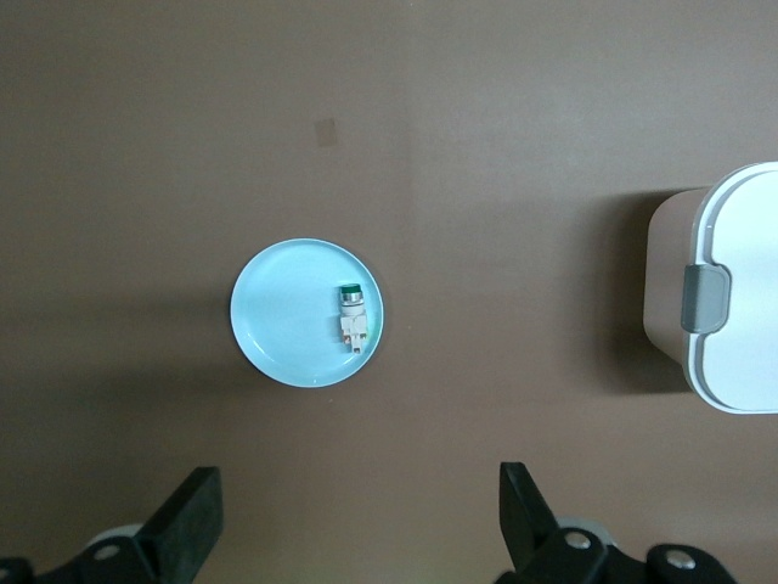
Taking the grey latch as zero, is the gripper's sideways error toward the camera's right or left?
Answer:
left
To grab the grey latch, should the gripper head right or left in the camera's view?
Answer:
right
